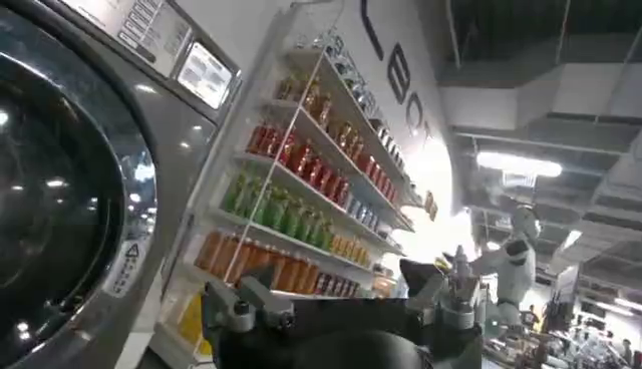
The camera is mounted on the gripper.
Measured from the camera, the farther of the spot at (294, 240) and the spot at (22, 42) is the spot at (294, 240).
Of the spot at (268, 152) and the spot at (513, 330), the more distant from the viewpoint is the spot at (513, 330).
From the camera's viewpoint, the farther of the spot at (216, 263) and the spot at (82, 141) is the spot at (216, 263).
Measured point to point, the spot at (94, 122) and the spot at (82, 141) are 0.04m apart.
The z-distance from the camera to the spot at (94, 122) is 0.49m.
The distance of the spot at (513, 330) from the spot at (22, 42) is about 2.70m.
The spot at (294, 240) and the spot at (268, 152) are 0.59m apart.
